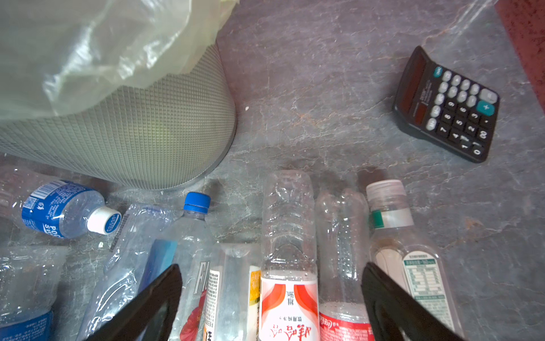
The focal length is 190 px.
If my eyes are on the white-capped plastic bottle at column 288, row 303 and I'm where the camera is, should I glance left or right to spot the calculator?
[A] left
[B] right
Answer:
[B] right
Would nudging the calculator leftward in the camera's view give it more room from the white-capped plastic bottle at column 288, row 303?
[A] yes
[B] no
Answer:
[B] no
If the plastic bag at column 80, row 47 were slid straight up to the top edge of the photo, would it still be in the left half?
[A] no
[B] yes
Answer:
[B] yes
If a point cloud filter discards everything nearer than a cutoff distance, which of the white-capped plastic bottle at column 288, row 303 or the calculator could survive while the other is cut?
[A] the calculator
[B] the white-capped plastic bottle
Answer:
[A] the calculator
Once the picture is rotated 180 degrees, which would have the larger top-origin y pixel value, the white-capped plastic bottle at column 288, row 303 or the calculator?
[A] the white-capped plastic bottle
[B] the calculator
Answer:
[B] the calculator
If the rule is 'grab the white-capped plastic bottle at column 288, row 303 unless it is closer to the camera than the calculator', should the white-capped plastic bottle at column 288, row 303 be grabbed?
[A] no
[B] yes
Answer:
[A] no
